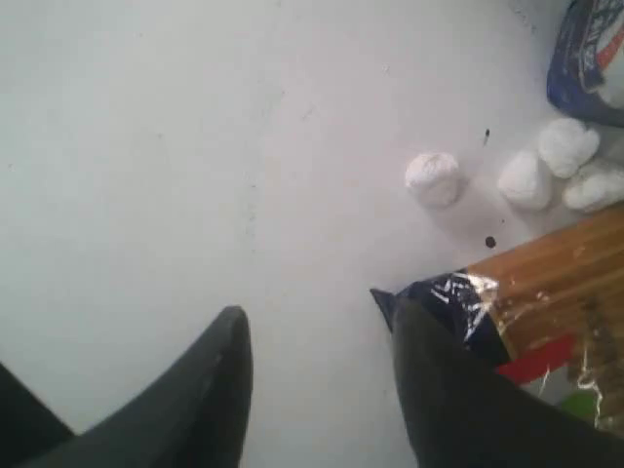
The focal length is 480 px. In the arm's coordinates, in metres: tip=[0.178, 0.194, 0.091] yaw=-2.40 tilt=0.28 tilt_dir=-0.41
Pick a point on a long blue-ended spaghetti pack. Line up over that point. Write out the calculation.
Long blue-ended spaghetti pack: at (547, 283)
Going straight down, the gripper lands at: (334, 272)
Error right in the picture ≈ 0.078 m
Error up in the picture ≈ 0.005 m (measured parallel to the ground, though from here the point appears below the landing spot)
Picture right, in the arm's axes = (cos(yaw), sin(yaw)) = (cos(-2.40), sin(-2.40)) = (-0.737, -0.675)
Picture up, in the arm's axes = (-sin(yaw), cos(yaw)) = (0.675, -0.737)
Move = error right × picture right + error up × picture up = 0.078 × (-0.737, -0.675) + 0.005 × (0.675, -0.737) = (-0.054, -0.056) m
Goal = tip + move = (0.178, 0.194) + (-0.054, -0.056) = (0.124, 0.138) m
Length of the move = √((-0.054)² + (-0.056)²) = 0.078 m
Already lined up (within 0.02 m)? 0.078 ≥ 0.02, so no
